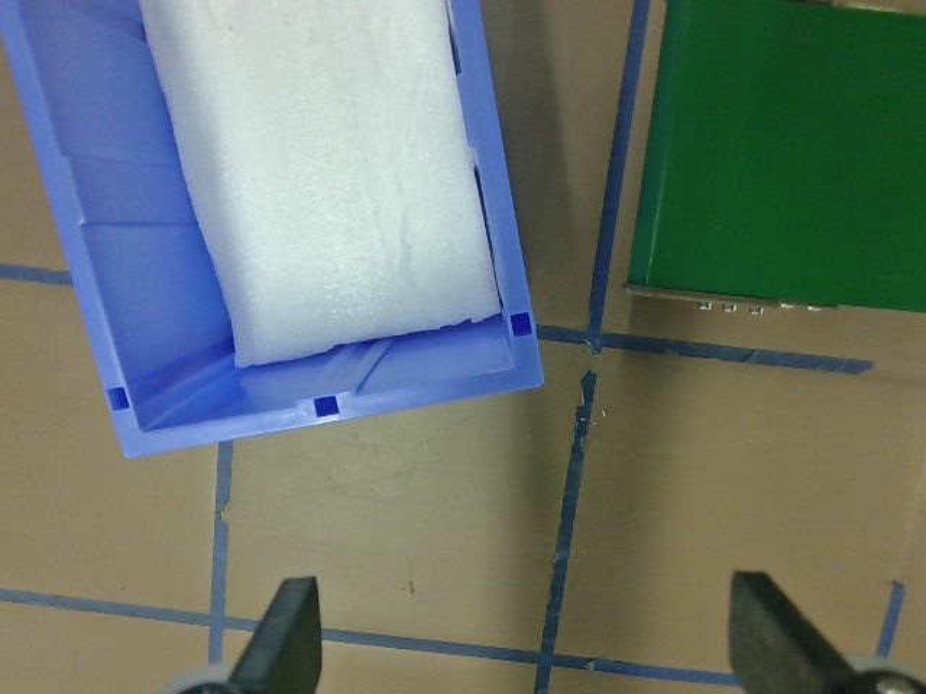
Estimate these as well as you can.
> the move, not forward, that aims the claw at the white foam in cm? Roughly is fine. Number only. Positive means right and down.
-10, -17
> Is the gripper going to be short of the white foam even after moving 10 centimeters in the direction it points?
Yes
